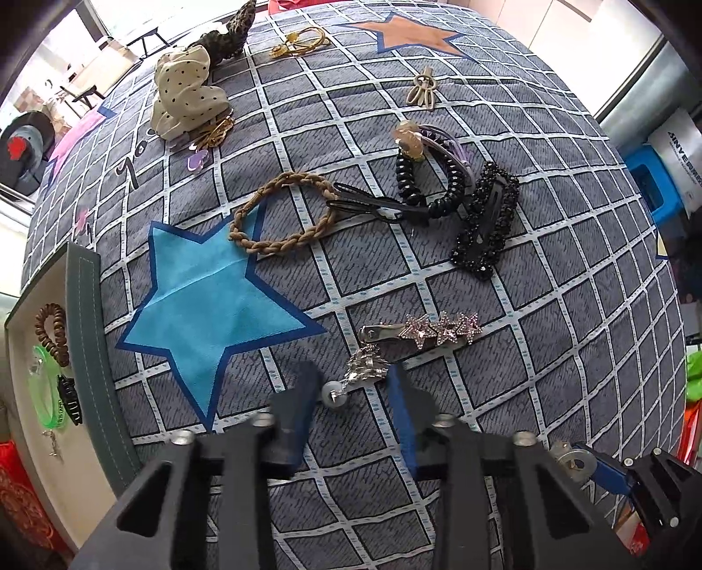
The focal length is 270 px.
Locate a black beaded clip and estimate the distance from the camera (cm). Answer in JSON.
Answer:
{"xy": [487, 223], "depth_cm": 13.8}

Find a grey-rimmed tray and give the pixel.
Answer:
[81,333]

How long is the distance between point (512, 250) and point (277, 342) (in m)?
0.142

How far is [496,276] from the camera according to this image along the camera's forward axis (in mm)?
138

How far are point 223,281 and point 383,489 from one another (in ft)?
0.463

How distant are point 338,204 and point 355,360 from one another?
80mm

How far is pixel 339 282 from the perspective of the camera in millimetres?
136

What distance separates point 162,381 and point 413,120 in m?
0.236

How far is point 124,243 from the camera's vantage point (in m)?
0.140

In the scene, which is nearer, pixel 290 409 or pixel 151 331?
pixel 290 409

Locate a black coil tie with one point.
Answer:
[428,184]

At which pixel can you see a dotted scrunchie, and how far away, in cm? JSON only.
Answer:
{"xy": [187, 96], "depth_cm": 12.7}

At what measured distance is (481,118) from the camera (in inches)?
6.29

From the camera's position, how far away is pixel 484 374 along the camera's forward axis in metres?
0.129

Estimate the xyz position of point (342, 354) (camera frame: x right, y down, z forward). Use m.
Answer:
(-0.006, 0.026, 0.130)

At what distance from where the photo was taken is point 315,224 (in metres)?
0.141

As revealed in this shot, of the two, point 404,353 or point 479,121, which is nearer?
point 404,353

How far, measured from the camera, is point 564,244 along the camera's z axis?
142mm

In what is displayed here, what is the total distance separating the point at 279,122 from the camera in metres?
0.155

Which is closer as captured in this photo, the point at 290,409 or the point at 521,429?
the point at 290,409

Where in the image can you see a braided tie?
(281, 215)

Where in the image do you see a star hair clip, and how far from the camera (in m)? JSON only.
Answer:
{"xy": [420, 330], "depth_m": 0.125}

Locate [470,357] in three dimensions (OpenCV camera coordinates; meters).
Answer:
(0.061, 0.030, 0.130)
